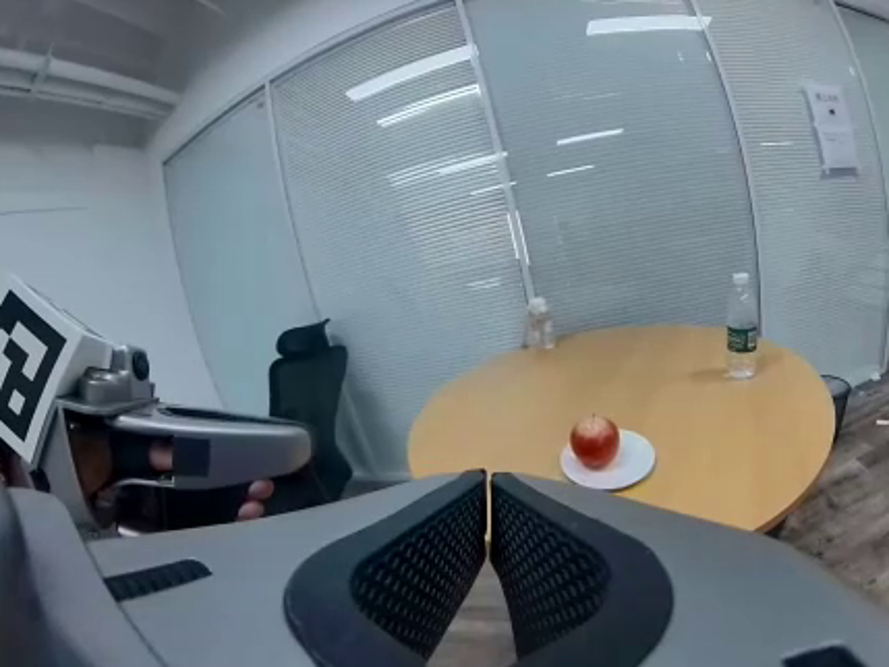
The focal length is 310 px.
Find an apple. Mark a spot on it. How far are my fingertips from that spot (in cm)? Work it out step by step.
Where the fingertips would meet: pixel (471, 462), depth ≈ 10.7 cm
Apple: pixel (597, 442), depth ≈ 42.3 cm
Ahead = object depth - fingertip depth = 42.3 - 10.7 = 31.6 cm
Right of the fingertips ≈ 16.2 cm
Down from the fingertips ≈ 13.1 cm
Distance = sqrt(ahead^2 + right^2 + down^2) = sqrt(31.6^2 + 16.2^2 + 13.1^2) = 37.8 cm
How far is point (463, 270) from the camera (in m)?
1.30
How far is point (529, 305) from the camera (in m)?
1.07
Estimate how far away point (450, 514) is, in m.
0.08
